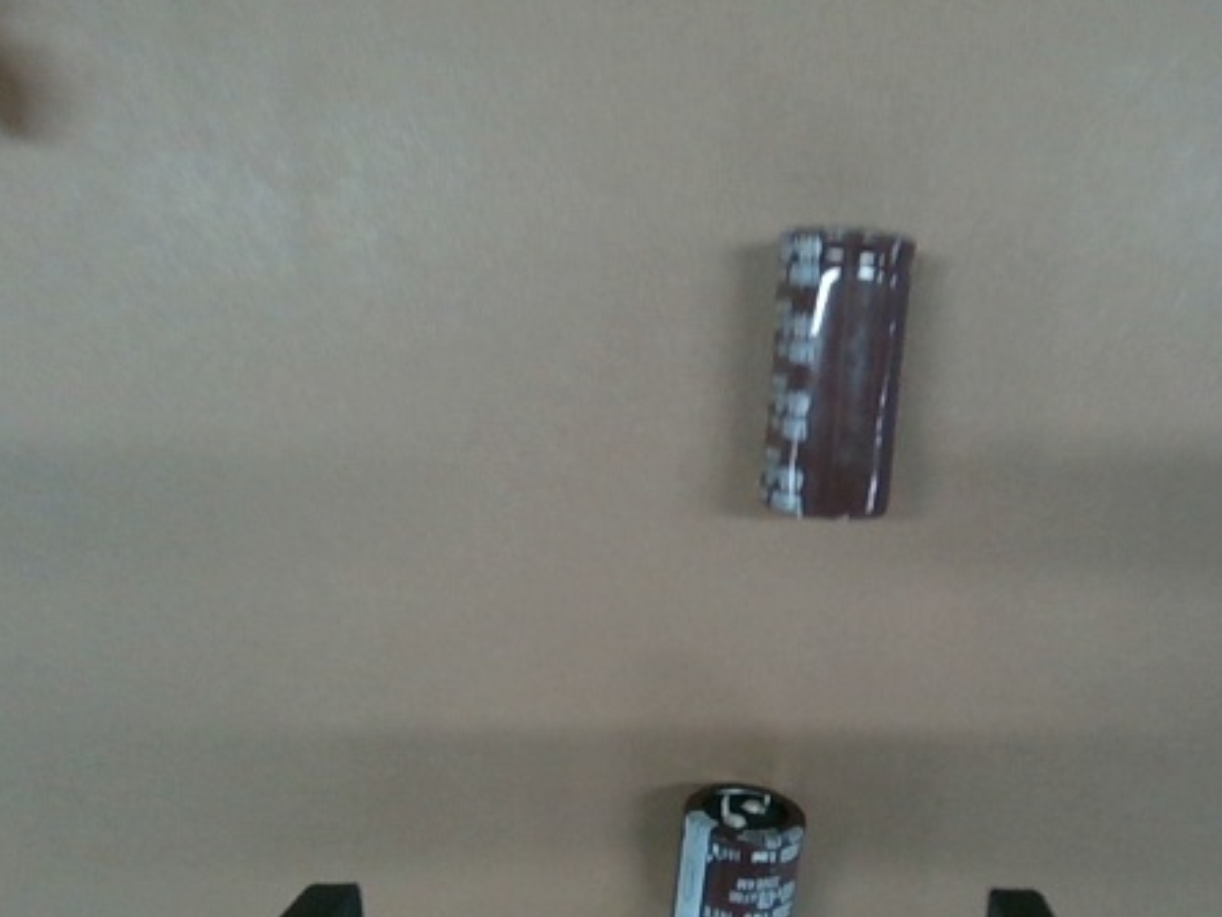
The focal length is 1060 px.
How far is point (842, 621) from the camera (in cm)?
26.5
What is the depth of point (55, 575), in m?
0.262
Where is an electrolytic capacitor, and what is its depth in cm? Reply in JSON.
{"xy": [738, 896], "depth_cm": 24.8}
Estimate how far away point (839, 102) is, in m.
0.240
